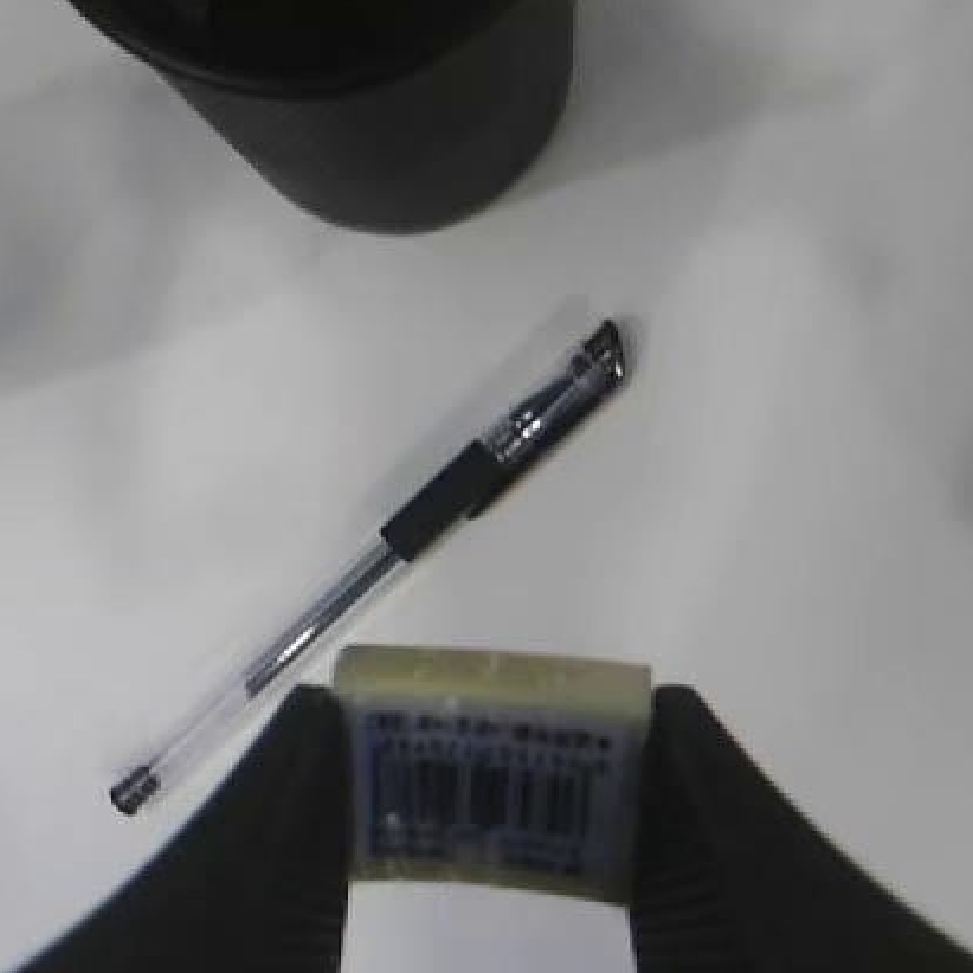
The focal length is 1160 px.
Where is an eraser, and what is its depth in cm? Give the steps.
Pixel: (491, 761)
Opposite edges: (472, 884), (495, 651)
Size in the image = √((495 − 472)² + (884 − 651)²) = 234 px
True size ≈ 2.3 cm
Depth = focal length × true size ÷ size in the image = 1160 × 2.3 ÷ 234 = 11.4 cm
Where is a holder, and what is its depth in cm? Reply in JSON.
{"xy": [351, 84], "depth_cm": 15.9}
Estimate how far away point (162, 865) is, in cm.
8.4
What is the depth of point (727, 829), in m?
0.087
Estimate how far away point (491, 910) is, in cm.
26.0
